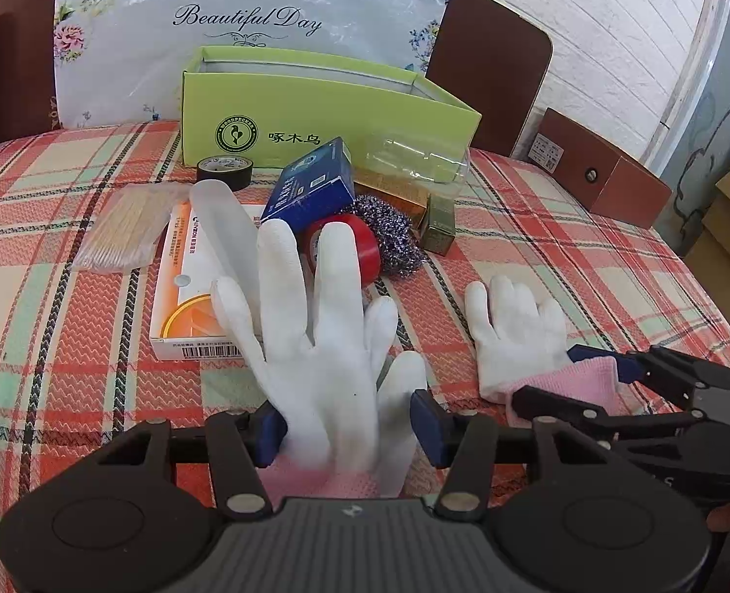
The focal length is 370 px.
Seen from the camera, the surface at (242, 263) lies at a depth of 19 cm.
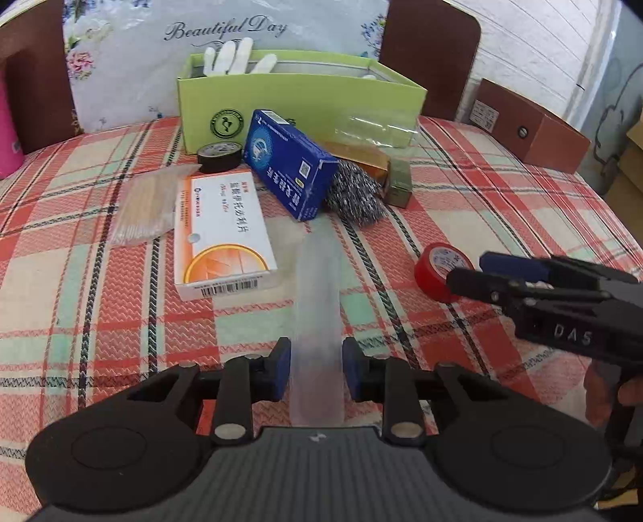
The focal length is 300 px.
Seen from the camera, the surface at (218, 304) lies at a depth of 18 cm.
